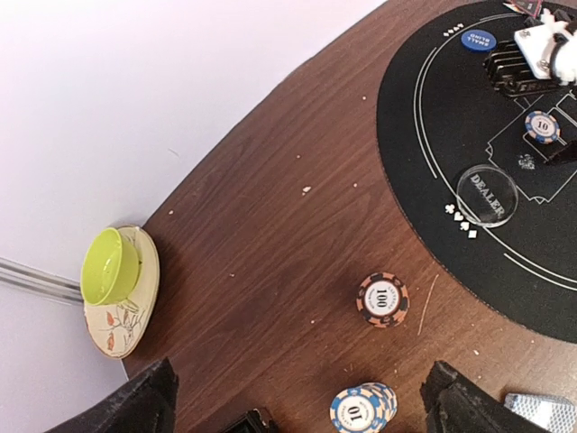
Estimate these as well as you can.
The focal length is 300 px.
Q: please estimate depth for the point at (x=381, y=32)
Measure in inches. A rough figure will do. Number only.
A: 15
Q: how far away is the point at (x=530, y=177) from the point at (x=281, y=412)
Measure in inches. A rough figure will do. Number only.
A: 13
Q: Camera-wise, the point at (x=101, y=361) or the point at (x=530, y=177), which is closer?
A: point at (x=530, y=177)
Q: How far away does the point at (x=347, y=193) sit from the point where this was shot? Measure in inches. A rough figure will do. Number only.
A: 12
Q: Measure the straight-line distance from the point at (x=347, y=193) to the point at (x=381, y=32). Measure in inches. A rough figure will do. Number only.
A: 11
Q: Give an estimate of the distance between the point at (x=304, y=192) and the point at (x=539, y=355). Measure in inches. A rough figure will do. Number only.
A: 11
